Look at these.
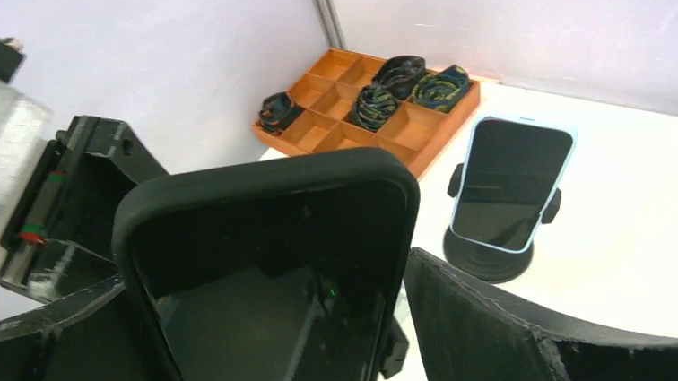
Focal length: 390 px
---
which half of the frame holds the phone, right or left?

right

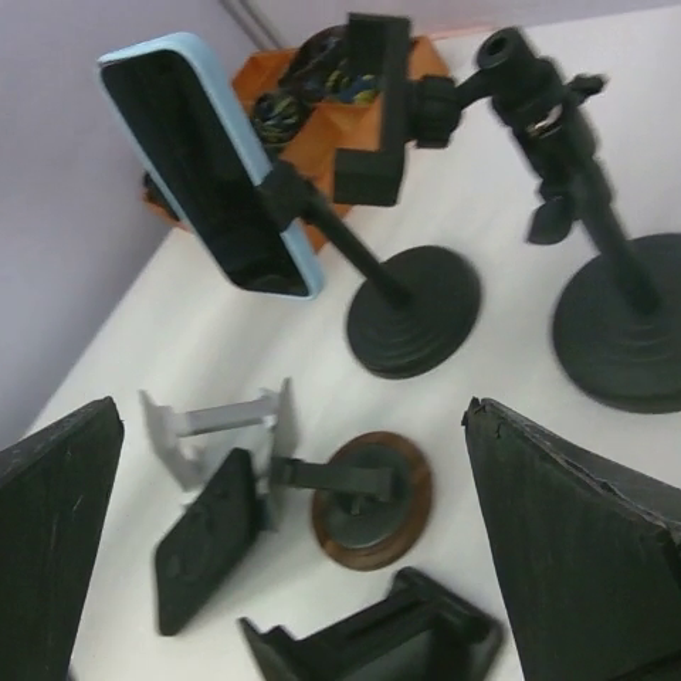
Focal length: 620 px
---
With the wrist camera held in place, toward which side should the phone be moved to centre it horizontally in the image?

right

